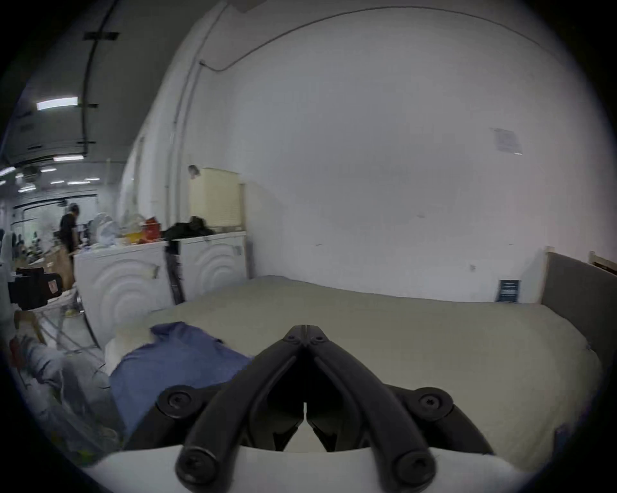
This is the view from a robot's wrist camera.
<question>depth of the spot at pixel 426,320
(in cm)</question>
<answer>Approximately 64.8 centimeters.</answer>
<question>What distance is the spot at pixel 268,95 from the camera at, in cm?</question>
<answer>Its depth is about 125.2 centimeters.</answer>
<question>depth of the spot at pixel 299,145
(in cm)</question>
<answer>About 118.5 centimeters from the camera.</answer>
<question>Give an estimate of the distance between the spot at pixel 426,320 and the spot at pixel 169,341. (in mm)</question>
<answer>approx 1031 millimeters</answer>
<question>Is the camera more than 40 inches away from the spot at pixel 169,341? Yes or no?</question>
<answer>no</answer>
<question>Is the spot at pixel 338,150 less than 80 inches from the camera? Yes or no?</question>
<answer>yes</answer>
